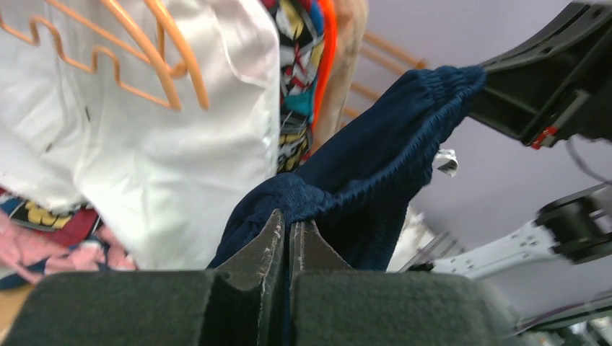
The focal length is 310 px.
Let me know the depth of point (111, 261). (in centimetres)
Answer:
approximately 44.5 centimetres
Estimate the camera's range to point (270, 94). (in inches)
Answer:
approximately 14.1 inches
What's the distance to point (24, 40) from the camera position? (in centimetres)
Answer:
approximately 36.1 centimetres
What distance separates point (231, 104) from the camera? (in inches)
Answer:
approximately 14.6 inches
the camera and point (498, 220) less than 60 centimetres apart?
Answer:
no
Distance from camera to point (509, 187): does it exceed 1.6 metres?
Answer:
no
